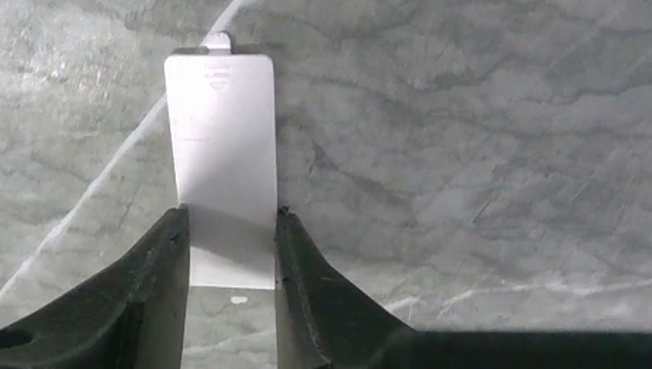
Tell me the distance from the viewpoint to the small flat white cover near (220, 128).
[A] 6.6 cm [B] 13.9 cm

[B] 13.9 cm

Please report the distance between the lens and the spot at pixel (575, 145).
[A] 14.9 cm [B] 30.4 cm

[A] 14.9 cm

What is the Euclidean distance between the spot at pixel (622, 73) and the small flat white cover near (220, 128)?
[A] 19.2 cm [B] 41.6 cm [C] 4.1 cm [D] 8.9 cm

[D] 8.9 cm

